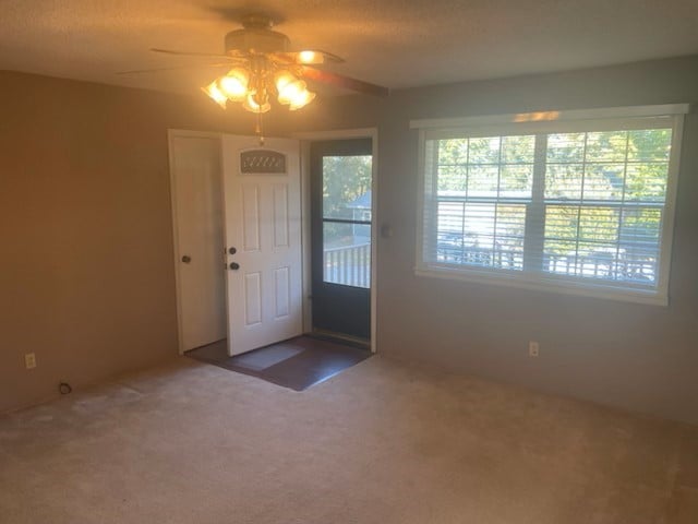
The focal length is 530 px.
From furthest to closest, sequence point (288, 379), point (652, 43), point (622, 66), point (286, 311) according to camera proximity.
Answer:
point (286, 311), point (288, 379), point (622, 66), point (652, 43)

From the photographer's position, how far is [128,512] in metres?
2.51

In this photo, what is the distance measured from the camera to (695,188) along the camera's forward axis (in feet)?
10.4

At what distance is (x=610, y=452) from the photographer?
9.94 feet

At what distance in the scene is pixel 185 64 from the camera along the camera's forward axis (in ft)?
10.6

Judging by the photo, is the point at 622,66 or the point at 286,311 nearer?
the point at 622,66

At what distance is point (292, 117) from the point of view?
490 centimetres

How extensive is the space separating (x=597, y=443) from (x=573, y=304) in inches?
38.1

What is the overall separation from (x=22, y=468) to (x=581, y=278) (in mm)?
3584

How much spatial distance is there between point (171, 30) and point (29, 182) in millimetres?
1767

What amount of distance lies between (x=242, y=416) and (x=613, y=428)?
2.34m

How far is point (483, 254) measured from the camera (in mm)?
4082

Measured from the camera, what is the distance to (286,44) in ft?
7.82

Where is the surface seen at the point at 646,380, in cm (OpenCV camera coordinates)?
(194, 77, 348)

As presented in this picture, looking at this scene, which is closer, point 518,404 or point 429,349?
point 518,404

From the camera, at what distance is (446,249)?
4.26m

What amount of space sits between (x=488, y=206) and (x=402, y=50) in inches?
59.9

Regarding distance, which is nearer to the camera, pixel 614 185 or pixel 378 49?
pixel 378 49

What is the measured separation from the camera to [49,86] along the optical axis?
3551 mm

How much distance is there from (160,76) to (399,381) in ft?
9.08

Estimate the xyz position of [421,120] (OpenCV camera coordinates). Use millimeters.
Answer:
(564, -1099, 4141)

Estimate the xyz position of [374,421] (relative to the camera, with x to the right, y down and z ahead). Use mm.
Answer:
(164, 1020, 3398)

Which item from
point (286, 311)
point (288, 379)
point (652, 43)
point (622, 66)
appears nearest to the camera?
point (652, 43)
